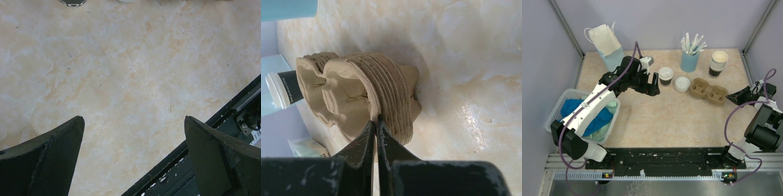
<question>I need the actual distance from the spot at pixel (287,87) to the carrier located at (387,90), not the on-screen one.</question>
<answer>334 mm</answer>
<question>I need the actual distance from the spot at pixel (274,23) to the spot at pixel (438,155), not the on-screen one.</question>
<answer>725 mm</answer>
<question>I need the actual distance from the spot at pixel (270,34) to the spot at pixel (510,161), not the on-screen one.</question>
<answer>834 mm</answer>
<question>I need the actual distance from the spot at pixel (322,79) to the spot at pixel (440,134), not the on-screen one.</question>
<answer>183 mm</answer>
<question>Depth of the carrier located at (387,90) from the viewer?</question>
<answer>147 mm</answer>
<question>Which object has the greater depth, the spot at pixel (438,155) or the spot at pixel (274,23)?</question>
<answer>The spot at pixel (274,23)</answer>
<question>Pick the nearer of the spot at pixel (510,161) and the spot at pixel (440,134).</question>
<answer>The spot at pixel (510,161)</answer>
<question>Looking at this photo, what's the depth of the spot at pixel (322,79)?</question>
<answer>261 mm</answer>
